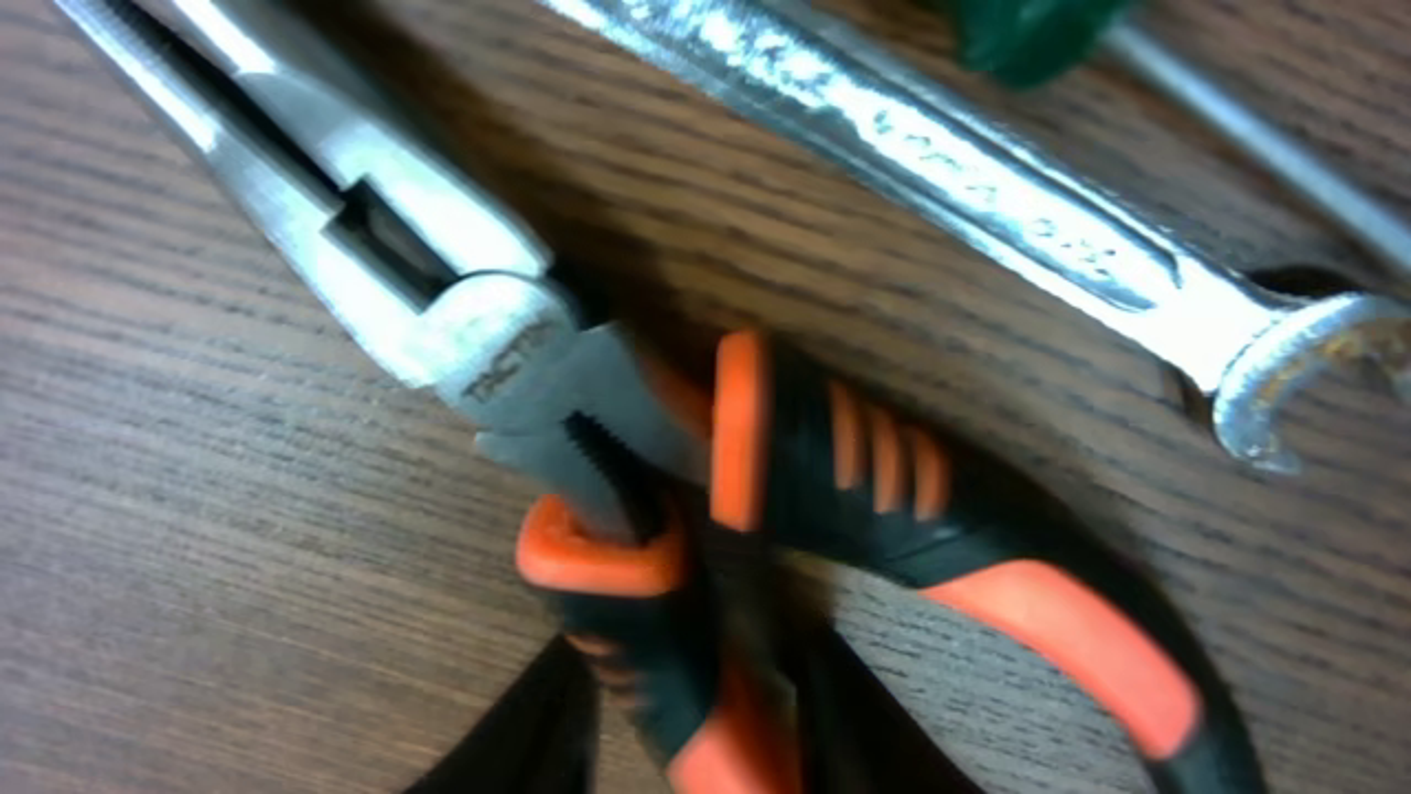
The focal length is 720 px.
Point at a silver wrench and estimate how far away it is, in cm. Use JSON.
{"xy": [766, 54], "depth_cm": 6.3}
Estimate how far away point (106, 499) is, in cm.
9.3
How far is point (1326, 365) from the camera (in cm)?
7.1
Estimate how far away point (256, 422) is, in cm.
8.7
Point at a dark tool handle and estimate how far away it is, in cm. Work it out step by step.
Pixel: (629, 594)
Opposite edges: (606, 689), (713, 614)
Span in the image = sqrt((713 - 606)^2 + (689 - 614)^2) = 131 px
True span: about 1.4 cm
Distance from the camera = focal length * true span / span in the image = 720 * 1.4 / 131 = 7.7 cm
